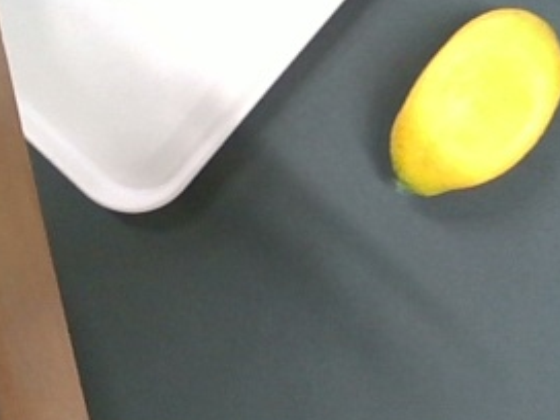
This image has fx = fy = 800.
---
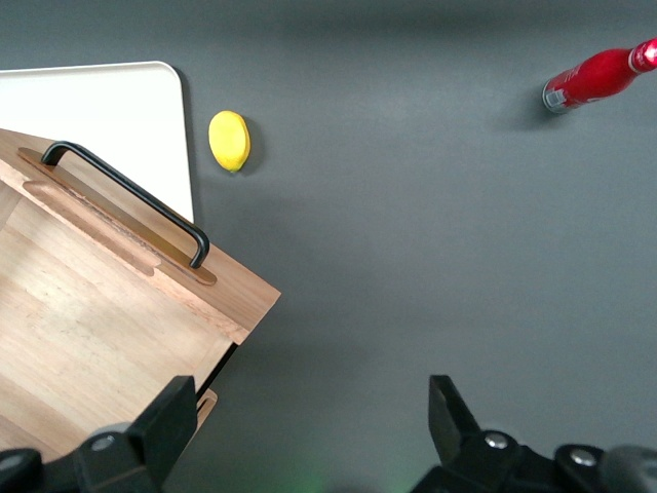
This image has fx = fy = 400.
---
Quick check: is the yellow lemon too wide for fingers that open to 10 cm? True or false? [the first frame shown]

false

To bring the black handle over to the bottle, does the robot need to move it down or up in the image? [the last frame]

up

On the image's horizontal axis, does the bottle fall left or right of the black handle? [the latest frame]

right

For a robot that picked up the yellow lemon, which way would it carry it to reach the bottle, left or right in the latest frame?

right

